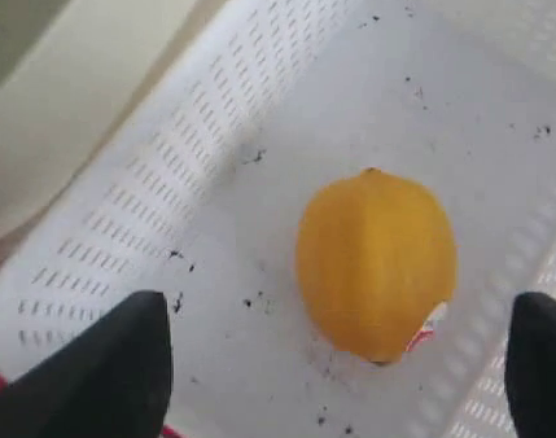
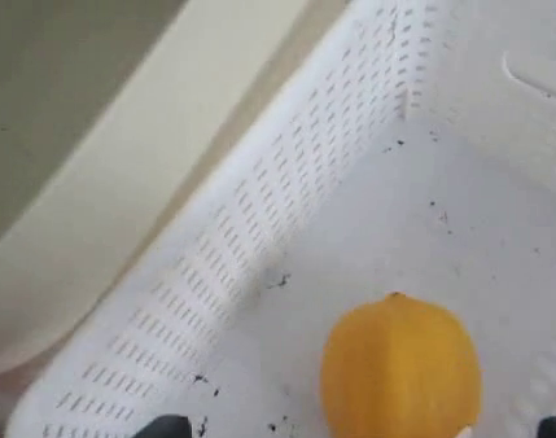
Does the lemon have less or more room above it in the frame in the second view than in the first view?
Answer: more
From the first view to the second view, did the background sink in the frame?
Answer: yes
